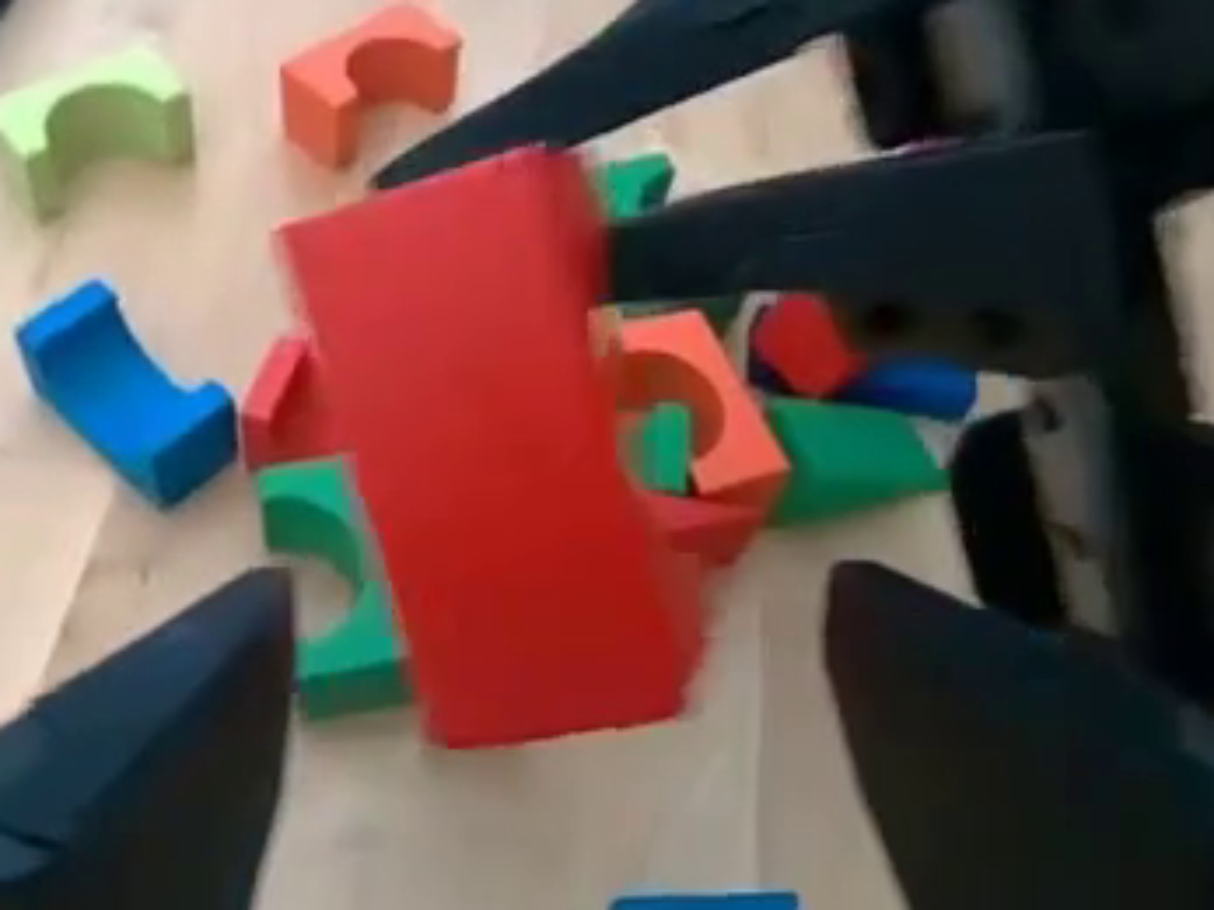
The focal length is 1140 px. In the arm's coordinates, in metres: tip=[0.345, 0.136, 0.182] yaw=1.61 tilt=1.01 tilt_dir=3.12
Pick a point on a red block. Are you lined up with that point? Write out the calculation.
Red block: pixel (502, 463)
Going straight down, the gripper lands at: (541, 696)
Gap right in the image ≈ -0.006 m
Gap up in the image ≈ 0.018 m
Image right, in the arm's axes = (cos(yaw), sin(yaw)) = (cos(1.61), sin(1.61)) = (-0.039, 0.999)
Image up, in the arm's axes = (-sin(yaw), cos(yaw)) = (-0.999, -0.039)
Move = gap right × image right + gap up × image up = -0.006 × (-0.039, 0.999) + 0.018 × (-0.999, -0.039) = (-0.018, -0.007) m
New position = tip + move = (0.345, 0.136) + (-0.018, -0.007) = (0.327, 0.129) m
Distance to move = √((-0.018)² + (-0.007)²) = 0.019 m
Lined up (within 0.02 m)? 0.019 < 0.02, so yes
